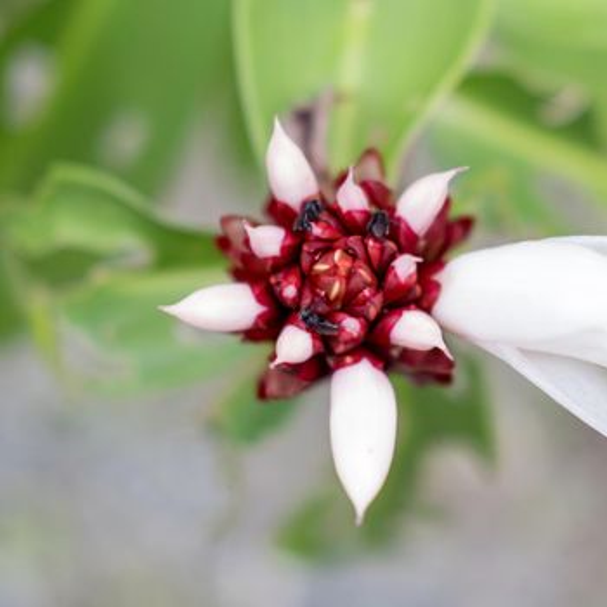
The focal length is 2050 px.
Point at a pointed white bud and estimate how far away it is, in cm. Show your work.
Pixel: (361, 430)
Edge pixels: (361, 361), (361, 521)
Size in pixels = 521 - 361 = 160 px
Real size ≈ 2.7 cm
Depth = focal length * real size / size in pixels = 2050 * 2.7 / 160 = 34.6 cm
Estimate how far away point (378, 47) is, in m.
0.430
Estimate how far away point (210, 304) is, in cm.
34.8
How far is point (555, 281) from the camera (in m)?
0.337
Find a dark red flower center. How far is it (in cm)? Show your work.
Pixel: (344, 280)
Edge pixels: (243, 332), (467, 234)
Size in pixels = sqrt((467 - 243)^2 + (332 - 234)^2) = 244 px
Real size ≈ 4.2 cm
Depth = focal length * real size / size in pixels = 2050 * 4.2 / 244 = 35.3 cm
